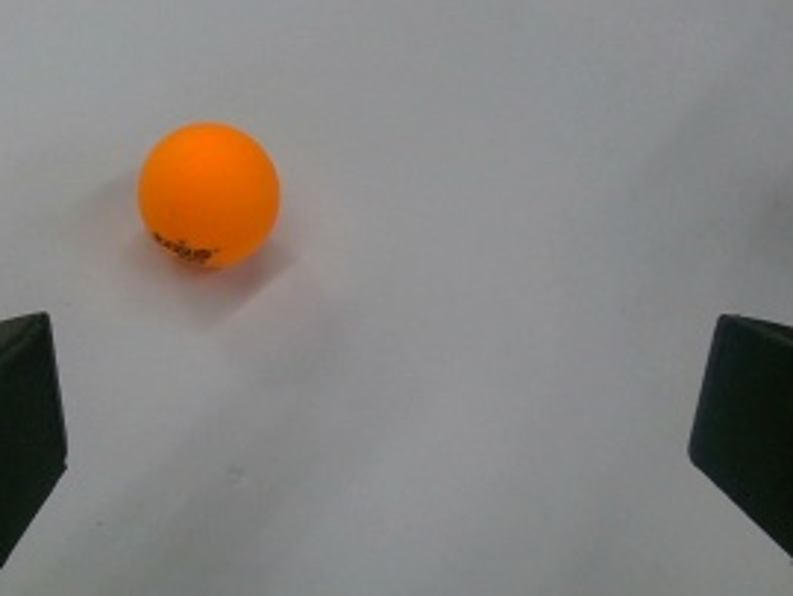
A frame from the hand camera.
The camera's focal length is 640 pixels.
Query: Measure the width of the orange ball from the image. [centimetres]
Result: 3.7 cm
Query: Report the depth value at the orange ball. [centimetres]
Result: 16.7 cm
